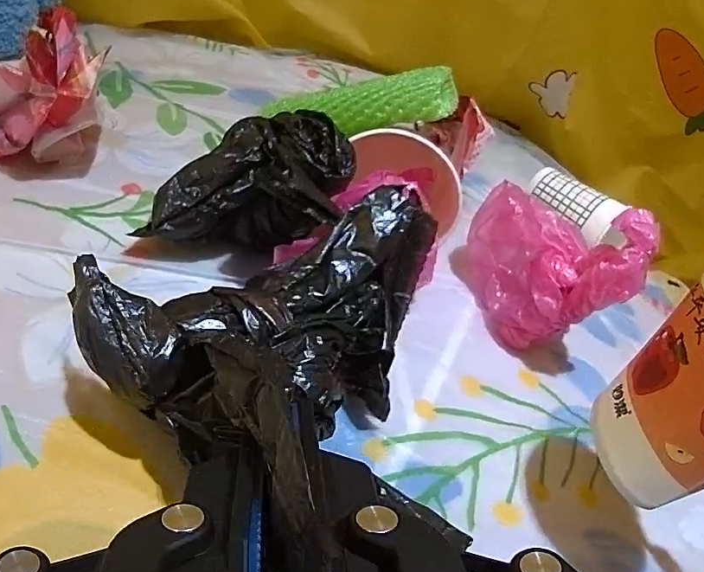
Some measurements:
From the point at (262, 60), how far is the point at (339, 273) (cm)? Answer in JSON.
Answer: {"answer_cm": 34.1}
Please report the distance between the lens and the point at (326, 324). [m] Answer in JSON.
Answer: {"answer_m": 0.171}
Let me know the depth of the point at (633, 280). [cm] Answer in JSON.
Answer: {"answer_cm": 22.5}
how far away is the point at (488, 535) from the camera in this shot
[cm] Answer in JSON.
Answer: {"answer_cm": 17.1}
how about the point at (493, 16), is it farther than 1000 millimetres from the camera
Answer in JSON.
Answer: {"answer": false}
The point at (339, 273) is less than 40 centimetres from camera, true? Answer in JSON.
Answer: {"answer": true}
